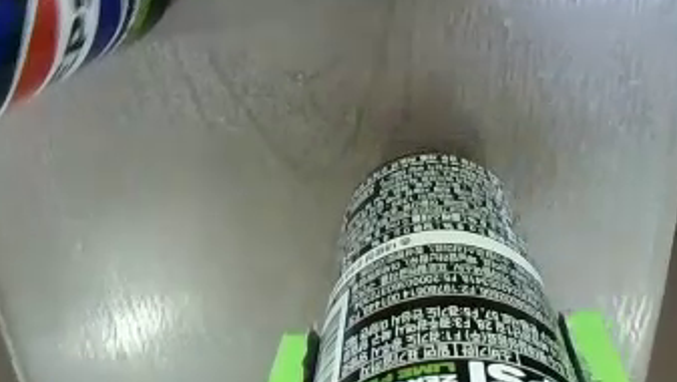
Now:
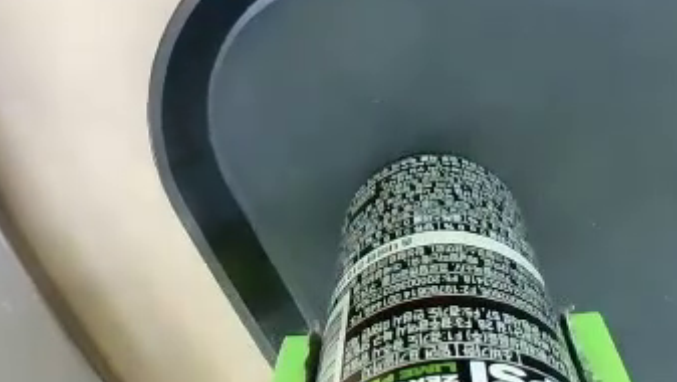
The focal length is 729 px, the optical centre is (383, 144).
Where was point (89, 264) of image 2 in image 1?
out of view
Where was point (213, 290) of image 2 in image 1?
out of view
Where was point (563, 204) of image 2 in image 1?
out of view
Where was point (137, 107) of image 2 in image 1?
out of view
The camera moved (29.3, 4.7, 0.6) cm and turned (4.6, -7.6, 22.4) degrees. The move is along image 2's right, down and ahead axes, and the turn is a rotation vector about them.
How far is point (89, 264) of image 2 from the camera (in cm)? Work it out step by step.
In image 1: out of view, so can't triangulate
Estimated depth ≈ 23.3 cm
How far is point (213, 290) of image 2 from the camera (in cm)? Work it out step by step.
In image 1: out of view, so can't triangulate
Estimated depth ≈ 23.3 cm
